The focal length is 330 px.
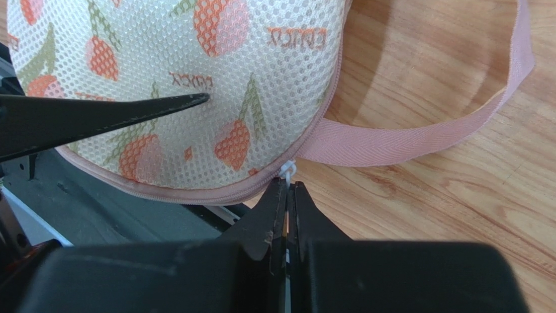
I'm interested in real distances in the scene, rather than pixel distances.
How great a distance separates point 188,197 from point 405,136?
0.105 meters

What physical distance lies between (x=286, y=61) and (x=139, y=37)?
0.069 metres

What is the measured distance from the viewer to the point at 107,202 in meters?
0.267

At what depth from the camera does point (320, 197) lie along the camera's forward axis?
0.175 metres

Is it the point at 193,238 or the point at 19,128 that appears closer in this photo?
the point at 19,128

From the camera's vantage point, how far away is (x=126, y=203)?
0.255 meters

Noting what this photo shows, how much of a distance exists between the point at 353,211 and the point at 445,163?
0.052 metres

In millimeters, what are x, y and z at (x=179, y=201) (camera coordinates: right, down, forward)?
(-47, 22, 158)

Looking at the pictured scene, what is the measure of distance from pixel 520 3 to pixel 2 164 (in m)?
0.411

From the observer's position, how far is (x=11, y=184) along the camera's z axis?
1.075 ft

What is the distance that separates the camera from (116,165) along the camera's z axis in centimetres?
16.4

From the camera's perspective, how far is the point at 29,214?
33.0cm

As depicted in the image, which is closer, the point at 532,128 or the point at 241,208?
the point at 532,128

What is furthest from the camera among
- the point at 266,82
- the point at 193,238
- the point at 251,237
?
the point at 193,238

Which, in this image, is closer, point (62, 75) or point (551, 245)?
point (551, 245)

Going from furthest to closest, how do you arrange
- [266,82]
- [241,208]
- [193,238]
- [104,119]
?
[193,238], [241,208], [266,82], [104,119]

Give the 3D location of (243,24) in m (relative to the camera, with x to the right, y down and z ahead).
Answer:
(-0.013, -0.050, 0.123)

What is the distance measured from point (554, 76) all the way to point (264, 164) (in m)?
0.115

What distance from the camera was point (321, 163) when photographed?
0.169 metres

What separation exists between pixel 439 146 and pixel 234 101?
9.0 centimetres

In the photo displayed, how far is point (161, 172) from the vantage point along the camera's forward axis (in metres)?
0.159

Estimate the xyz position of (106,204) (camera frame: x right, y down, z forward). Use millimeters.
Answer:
(-138, 38, 267)

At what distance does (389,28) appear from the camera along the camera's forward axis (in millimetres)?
134
